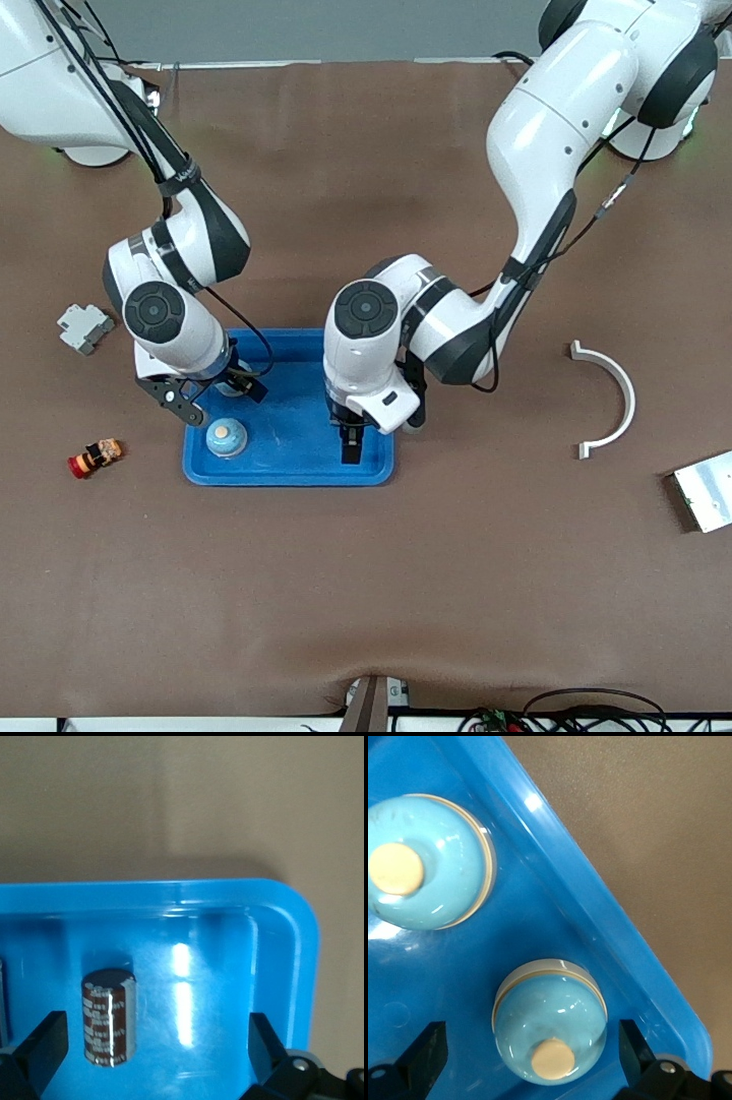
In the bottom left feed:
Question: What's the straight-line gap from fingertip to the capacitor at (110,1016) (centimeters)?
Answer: 2.6

